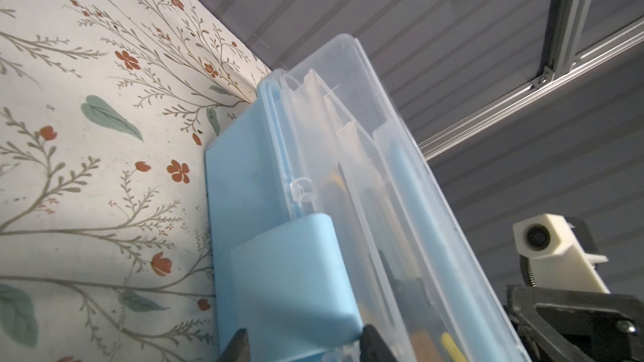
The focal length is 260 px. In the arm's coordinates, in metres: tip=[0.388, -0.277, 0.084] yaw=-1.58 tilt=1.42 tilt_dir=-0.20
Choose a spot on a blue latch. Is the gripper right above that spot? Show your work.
Blue latch: pixel (294, 281)
Going straight down, the gripper lands at: (292, 347)
Error right in the image: about -0.005 m
Error up in the image: about 0.020 m
Image right, in the arm's axes = (cos(yaw), sin(yaw)) = (cos(-1.58), sin(-1.58)) = (-0.009, -1.000)
Image up, in the arm's axes = (-sin(yaw), cos(yaw)) = (1.000, -0.009)
Move = error right * image right + error up * image up = -0.005 * (-0.009, -1.000) + 0.020 * (1.000, -0.009) = (0.020, 0.005) m
Goal = tip + move = (0.388, -0.277) + (0.020, 0.005) = (0.408, -0.272) m
Length of the move = sqrt(0.020^2 + 0.005^2) = 0.021 m
Lined up (within 0.02 m)? 0.021 >= 0.02, so no
